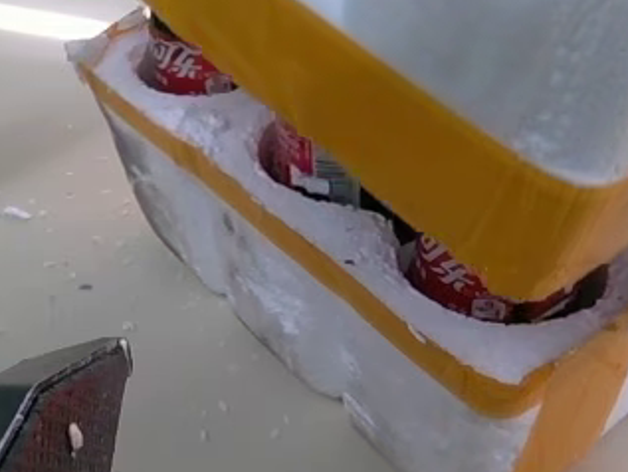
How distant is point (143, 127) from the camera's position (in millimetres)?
323

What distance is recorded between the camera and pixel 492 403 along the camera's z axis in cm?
21.3

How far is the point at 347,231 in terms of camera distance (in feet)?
0.841

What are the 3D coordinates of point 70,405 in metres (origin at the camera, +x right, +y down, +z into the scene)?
(-0.026, 0.018, 0.081)

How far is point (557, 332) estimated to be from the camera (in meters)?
0.217

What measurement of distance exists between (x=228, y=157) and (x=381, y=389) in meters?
0.100

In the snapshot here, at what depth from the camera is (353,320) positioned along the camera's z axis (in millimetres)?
256

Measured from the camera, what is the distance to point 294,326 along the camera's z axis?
0.301m

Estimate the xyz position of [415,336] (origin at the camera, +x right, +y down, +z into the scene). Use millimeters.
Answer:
(29, 29, 225)

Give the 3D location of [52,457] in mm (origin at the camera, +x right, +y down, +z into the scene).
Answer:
(-26, 22, 74)

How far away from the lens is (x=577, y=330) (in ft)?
0.711

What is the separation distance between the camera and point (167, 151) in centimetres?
31.8

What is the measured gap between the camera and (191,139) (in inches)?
11.71
